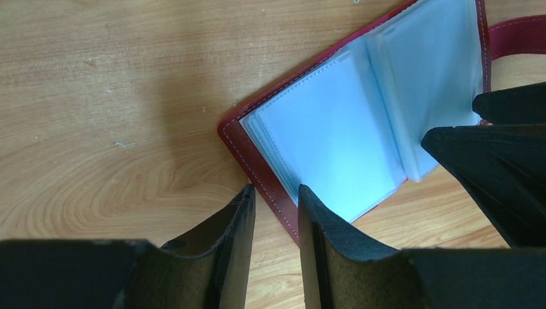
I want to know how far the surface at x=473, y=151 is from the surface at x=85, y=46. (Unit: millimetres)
174 millimetres
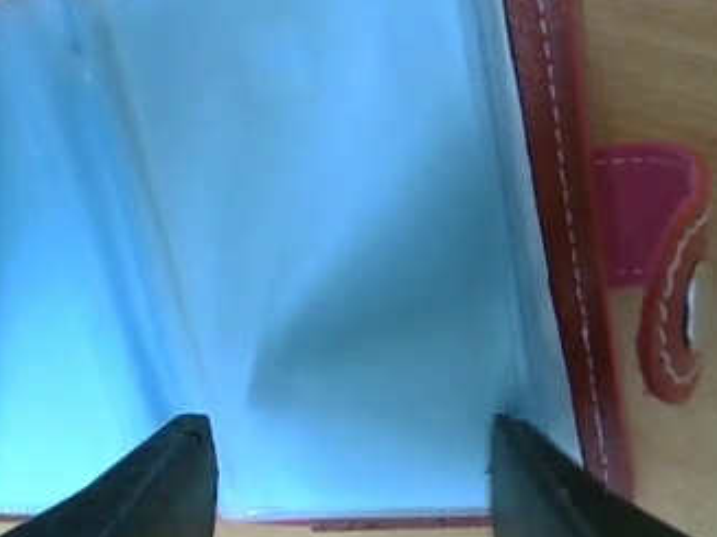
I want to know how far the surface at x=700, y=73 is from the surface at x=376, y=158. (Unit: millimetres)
46 millimetres
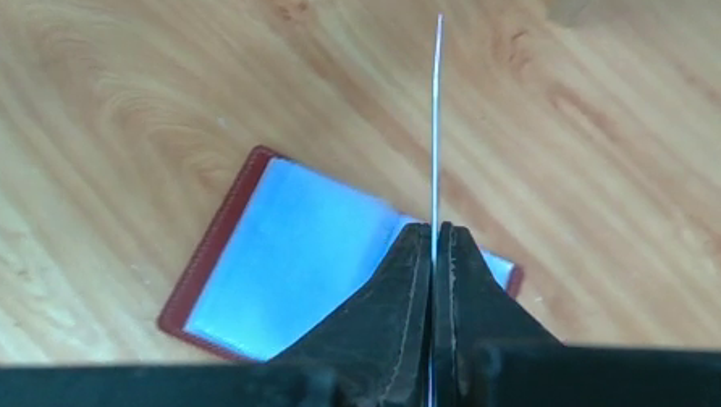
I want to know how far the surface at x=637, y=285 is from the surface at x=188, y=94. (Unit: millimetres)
268 millimetres
